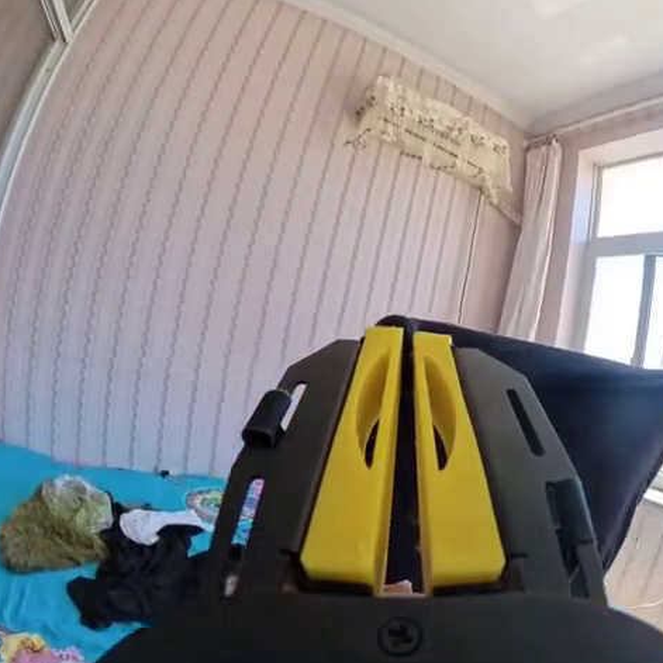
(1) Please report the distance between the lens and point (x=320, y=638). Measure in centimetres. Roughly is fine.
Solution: 5
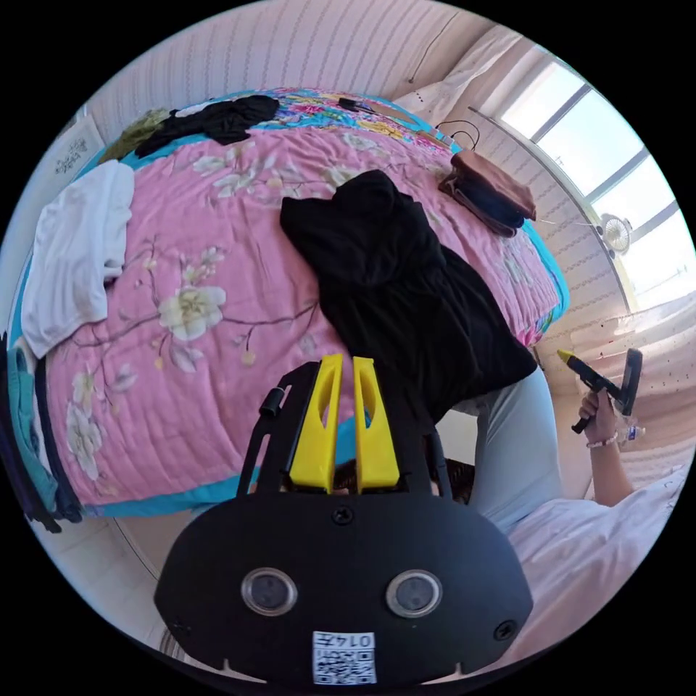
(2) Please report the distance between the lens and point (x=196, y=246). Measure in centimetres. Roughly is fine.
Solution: 24
